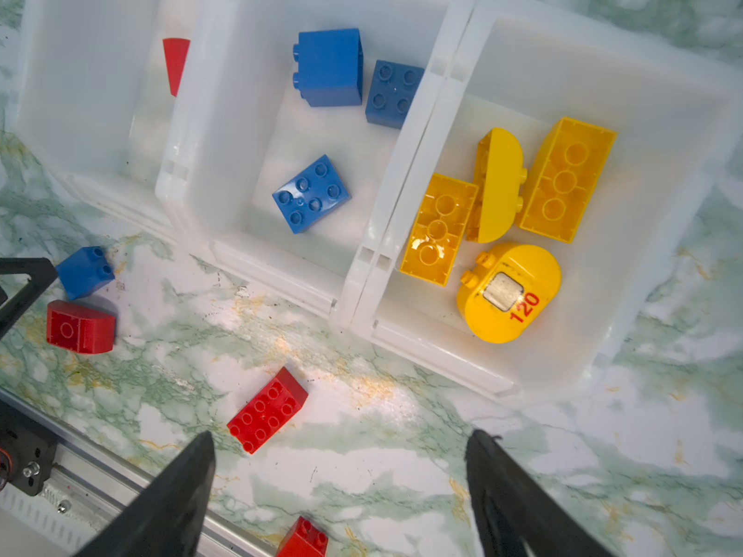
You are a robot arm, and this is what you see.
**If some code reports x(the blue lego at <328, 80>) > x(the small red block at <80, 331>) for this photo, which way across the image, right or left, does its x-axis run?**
Right.

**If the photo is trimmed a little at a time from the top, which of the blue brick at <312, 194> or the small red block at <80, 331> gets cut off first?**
The blue brick.

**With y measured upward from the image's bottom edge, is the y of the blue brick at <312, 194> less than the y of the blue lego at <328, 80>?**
Yes.

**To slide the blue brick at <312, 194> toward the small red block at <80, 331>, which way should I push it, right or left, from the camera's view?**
Left.

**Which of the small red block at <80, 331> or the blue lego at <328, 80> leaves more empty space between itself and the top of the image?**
The small red block.

